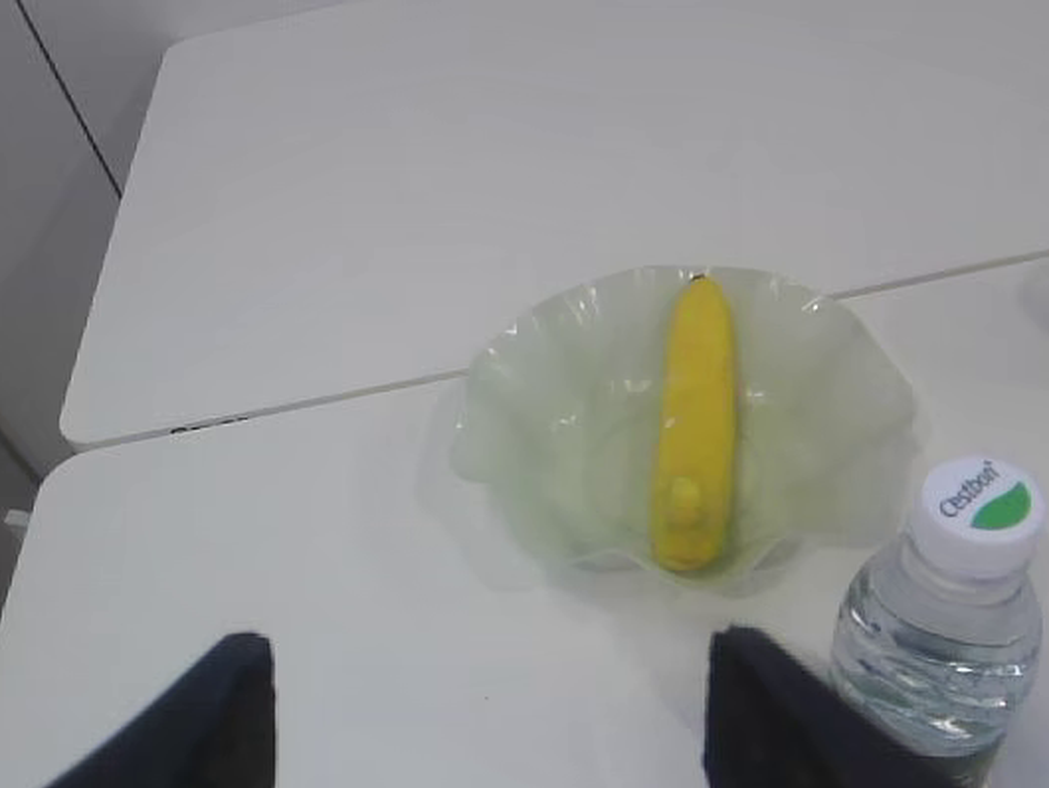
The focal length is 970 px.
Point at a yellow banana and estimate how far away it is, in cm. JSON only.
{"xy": [691, 495], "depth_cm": 38.9}
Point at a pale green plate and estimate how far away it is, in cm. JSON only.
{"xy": [559, 420], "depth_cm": 53.9}
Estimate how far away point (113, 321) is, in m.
0.706
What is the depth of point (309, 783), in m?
0.433
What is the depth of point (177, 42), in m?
1.026
